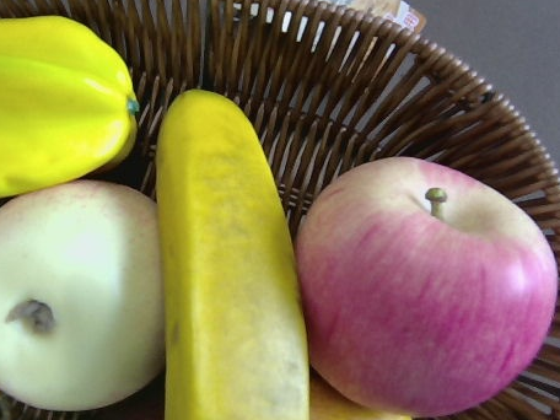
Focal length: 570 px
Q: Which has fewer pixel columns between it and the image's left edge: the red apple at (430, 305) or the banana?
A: The banana
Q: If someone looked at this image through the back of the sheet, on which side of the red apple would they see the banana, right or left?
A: Right
